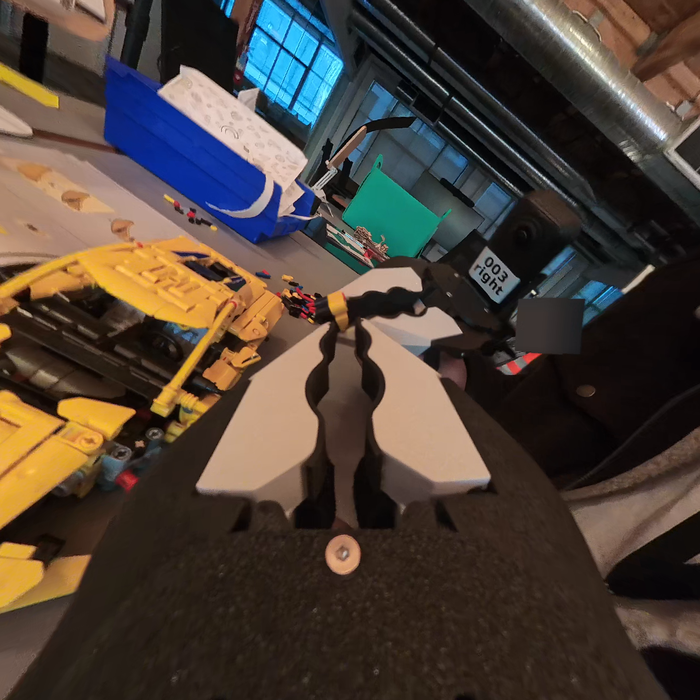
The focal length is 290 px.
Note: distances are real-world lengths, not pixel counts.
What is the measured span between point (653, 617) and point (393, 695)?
0.250 m

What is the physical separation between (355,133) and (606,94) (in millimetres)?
2921

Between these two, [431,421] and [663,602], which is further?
[663,602]

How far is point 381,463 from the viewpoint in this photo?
7.1 centimetres

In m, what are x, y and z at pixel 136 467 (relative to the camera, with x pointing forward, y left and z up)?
(0.144, 0.104, -0.057)

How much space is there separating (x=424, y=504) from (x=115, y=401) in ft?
0.459

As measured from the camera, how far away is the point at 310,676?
0.038 m

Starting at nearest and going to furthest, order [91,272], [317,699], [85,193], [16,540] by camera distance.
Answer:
1. [317,699]
2. [16,540]
3. [91,272]
4. [85,193]

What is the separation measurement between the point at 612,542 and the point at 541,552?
253mm

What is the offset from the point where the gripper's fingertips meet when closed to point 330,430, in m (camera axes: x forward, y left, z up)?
(0.107, 0.017, -0.086)

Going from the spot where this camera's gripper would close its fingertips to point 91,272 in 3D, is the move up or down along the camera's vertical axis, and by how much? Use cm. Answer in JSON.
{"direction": "up", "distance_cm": 2.3}

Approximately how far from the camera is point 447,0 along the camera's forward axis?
3.737 m

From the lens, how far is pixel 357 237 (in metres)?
1.186

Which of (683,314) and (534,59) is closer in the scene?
(683,314)

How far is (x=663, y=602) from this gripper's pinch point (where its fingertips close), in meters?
0.253

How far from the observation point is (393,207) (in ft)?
4.294

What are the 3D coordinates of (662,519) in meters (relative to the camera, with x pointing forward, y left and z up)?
(0.203, -0.216, -0.117)

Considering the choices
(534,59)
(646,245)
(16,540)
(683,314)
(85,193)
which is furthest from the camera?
(646,245)

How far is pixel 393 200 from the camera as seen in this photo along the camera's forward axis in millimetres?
1299

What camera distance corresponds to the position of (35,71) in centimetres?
153.4

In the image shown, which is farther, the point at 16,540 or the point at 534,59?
the point at 534,59

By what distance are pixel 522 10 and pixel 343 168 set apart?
7.078 ft

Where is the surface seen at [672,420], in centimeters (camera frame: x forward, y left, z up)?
(22.1, -24.2, -5.3)

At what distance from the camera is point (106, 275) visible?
145 mm

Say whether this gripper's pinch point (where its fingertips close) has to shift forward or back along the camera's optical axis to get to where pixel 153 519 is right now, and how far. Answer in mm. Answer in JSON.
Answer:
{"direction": "back", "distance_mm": 95}

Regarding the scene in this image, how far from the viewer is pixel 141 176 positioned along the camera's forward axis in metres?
0.426

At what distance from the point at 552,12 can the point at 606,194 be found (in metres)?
3.214
